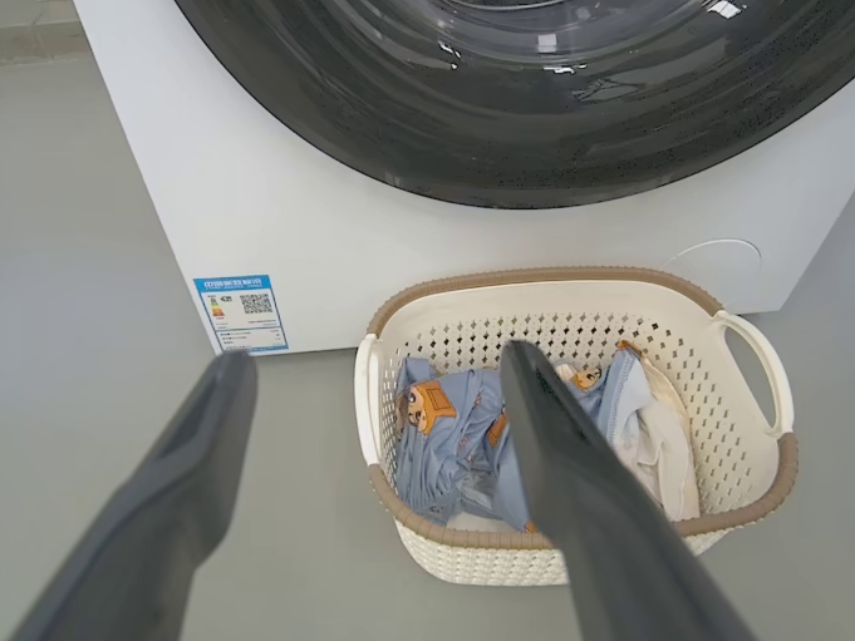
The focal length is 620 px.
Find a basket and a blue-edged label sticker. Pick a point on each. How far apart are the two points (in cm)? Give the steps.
Basket: at (578, 309), depth ≈ 52.0 cm
Blue-edged label sticker: at (237, 296), depth ≈ 52.9 cm
Gap across the image ≈ 28.8 cm
Depth gap = 52.9 - 52.0 = 0.9 cm
Total distance = √(gap across the image² + depth gap²) = √(28.8² + 0.9²) = 28.8 cm
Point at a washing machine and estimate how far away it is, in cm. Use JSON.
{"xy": [494, 43], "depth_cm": 39.0}
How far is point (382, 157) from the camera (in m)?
0.399
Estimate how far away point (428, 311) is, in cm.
50.6
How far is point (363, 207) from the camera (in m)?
0.465
